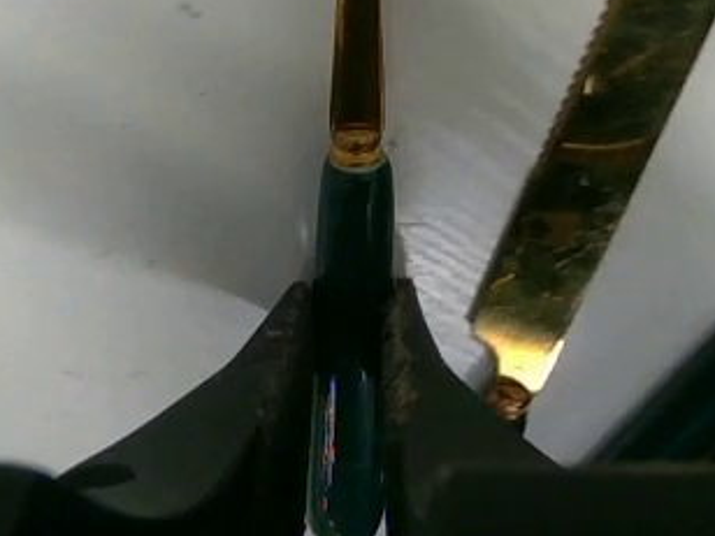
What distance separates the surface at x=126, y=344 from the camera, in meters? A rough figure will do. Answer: 0.15
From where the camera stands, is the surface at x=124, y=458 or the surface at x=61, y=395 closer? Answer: surface at x=124, y=458
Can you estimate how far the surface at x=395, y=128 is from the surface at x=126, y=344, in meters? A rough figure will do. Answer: 0.06
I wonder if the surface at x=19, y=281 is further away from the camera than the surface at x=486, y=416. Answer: yep
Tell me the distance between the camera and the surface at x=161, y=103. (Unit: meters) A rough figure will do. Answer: 0.13
